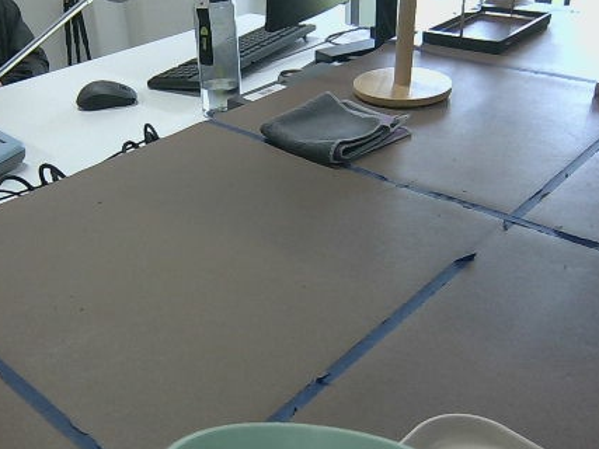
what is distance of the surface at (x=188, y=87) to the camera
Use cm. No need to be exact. 122 cm.
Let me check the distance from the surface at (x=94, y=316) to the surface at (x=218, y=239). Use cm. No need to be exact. Somewhere around 14 cm.
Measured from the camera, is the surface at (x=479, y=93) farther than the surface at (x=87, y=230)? yes
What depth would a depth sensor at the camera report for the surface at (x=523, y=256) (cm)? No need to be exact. It's roughly 54 cm from the lens.
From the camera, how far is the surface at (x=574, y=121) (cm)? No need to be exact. Depth: 79 cm.
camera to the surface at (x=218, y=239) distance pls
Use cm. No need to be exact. I'd estimate 57 cm.
